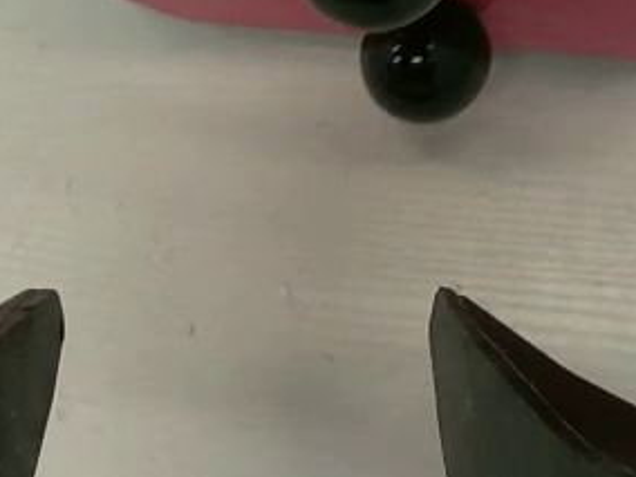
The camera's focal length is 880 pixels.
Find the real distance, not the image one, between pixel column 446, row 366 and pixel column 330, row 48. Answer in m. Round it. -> Approximately 0.13 m.
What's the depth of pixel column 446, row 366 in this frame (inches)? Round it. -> Approximately 6 in.
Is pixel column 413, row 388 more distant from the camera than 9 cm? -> Yes.
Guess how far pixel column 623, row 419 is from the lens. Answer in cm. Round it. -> Approximately 9 cm.
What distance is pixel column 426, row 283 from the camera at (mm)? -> Approximately 232 mm.
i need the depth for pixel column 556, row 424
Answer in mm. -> Approximately 92 mm.
